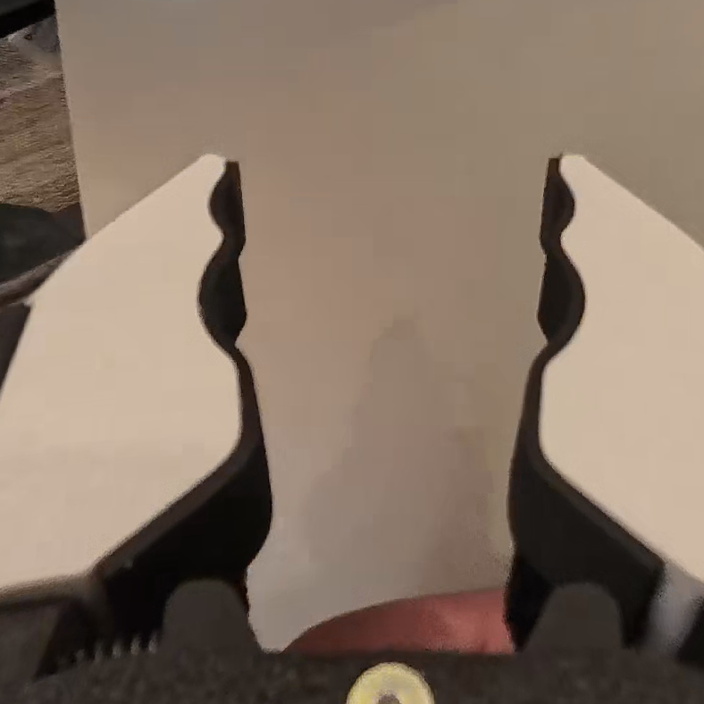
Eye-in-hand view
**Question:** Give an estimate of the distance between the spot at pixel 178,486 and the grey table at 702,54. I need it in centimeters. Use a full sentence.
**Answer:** The Euclidean distance from the spot at pixel 178,486 to the grey table at 702,54 measures 24.5 centimeters.

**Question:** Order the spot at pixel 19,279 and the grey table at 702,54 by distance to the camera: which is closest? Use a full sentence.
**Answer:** Comparing how far the spot at pixel 19,279 and the grey table at 702,54 are from the camera, the nearer is the grey table at 702,54.

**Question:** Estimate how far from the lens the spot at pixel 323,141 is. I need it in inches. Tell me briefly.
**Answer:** The spot at pixel 323,141 sits 10.1 inches from the camera.

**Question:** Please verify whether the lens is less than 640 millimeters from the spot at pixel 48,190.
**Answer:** No

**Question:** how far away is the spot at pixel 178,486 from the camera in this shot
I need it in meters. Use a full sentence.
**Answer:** The estimated depth of the spot at pixel 178,486 from the camera is 0.073 meters.

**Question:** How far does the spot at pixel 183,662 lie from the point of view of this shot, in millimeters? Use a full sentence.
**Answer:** The spot at pixel 183,662 lies at roughly 58 millimeters from the camera.

